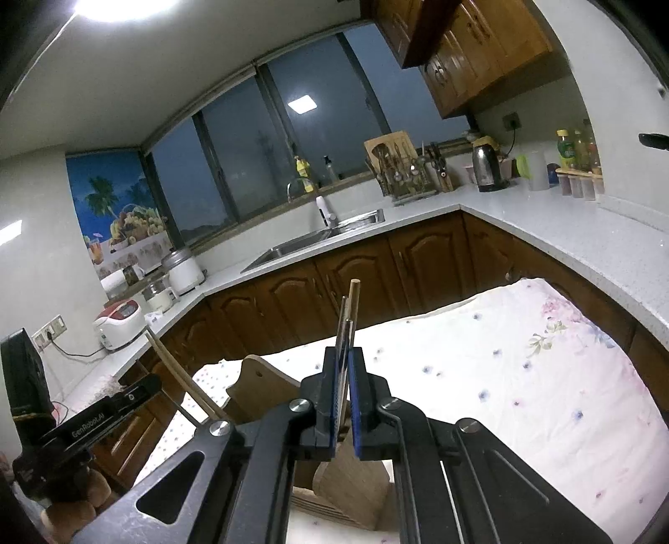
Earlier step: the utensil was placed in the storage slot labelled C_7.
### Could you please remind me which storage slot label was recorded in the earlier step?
C_7

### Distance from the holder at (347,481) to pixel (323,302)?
approx. 117.1 cm

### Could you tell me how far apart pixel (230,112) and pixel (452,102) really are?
approx. 180.5 cm

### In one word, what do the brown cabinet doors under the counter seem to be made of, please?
Wood

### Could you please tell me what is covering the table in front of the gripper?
A white floral tablecloth

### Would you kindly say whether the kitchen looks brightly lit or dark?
Brightly lit

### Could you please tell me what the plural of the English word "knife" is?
Knives

